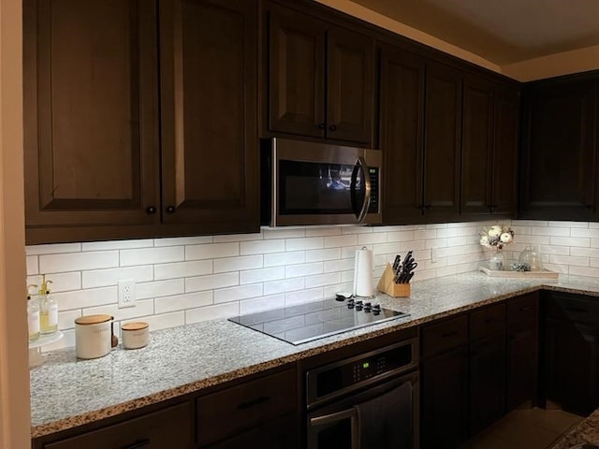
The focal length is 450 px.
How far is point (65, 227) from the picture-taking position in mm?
1416

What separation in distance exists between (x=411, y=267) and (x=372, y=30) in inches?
53.4

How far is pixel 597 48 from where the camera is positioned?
3.39 meters

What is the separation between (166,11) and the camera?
1.62m

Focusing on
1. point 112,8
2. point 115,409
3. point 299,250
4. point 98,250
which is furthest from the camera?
point 299,250

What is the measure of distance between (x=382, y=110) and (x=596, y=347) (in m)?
2.10

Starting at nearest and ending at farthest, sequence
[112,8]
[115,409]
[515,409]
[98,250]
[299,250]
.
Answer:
[115,409], [112,8], [98,250], [299,250], [515,409]

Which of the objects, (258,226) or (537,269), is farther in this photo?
(537,269)

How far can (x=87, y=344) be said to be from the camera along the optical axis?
1.62m

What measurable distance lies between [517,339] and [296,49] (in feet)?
7.60

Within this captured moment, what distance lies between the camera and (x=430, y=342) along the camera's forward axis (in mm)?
2309

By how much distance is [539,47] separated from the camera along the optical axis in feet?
11.3

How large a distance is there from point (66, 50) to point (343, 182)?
4.22 feet

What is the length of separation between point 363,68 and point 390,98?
26cm

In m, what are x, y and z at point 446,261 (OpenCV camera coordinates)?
(1.13, 0.28, 3.44)

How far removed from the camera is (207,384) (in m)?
1.46

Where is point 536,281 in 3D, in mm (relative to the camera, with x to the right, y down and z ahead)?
(1739, 415, 3293)

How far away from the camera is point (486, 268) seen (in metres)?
3.54

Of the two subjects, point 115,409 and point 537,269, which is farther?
point 537,269

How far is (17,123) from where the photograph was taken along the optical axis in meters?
0.72

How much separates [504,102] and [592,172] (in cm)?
79

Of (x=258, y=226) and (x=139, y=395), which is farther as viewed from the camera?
(x=258, y=226)

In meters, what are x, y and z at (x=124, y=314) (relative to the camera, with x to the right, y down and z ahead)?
(-0.73, 0.38, 1.88)
